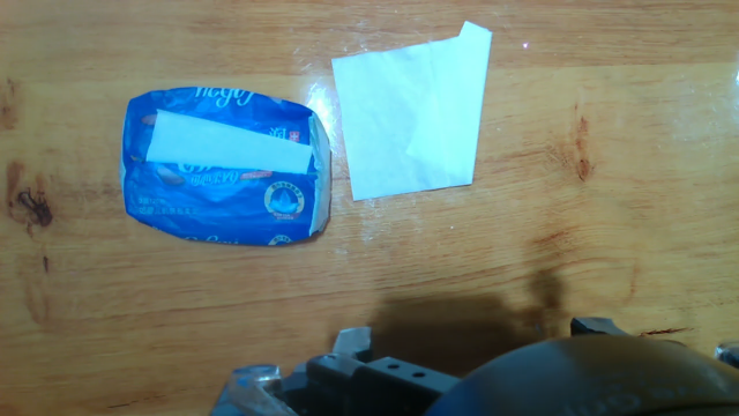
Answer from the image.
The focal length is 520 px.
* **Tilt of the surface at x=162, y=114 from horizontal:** 16 degrees
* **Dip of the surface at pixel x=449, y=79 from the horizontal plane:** 0 degrees
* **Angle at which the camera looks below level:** 88 degrees
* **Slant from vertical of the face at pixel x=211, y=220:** 64 degrees
